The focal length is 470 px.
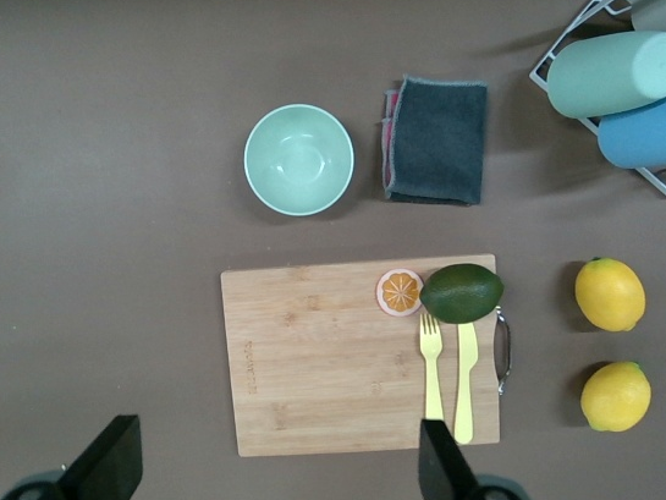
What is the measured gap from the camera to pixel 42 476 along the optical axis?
608 mm

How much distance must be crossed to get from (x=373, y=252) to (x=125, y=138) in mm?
333

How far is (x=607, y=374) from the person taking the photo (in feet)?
1.82

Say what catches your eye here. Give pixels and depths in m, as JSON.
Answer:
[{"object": "wooden cutting board", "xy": [313, 361], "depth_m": 0.579}, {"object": "dark folded cloth", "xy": [435, 141], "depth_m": 0.551}, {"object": "pale green bowl", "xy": [298, 159], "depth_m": 0.557}, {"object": "avocado", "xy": [461, 292], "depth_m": 0.510}, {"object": "orange slice", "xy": [398, 291], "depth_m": 0.566}]

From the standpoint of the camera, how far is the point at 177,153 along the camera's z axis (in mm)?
570

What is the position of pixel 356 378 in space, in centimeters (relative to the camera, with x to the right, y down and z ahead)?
(2.8, 15.8, 58.1)

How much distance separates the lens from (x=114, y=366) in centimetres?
59.4

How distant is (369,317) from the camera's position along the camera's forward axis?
57.3 centimetres

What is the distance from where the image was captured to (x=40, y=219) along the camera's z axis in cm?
57.7

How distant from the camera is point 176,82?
1.845ft

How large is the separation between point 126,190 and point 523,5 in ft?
1.70

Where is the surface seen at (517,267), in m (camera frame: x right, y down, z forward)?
(0.224, 0.021, 0.581)

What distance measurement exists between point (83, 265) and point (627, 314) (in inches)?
25.37

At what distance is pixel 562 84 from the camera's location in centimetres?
48.8

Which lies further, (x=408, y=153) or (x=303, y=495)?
(x=303, y=495)

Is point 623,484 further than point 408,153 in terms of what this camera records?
Yes

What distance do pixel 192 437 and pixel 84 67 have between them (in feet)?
1.58
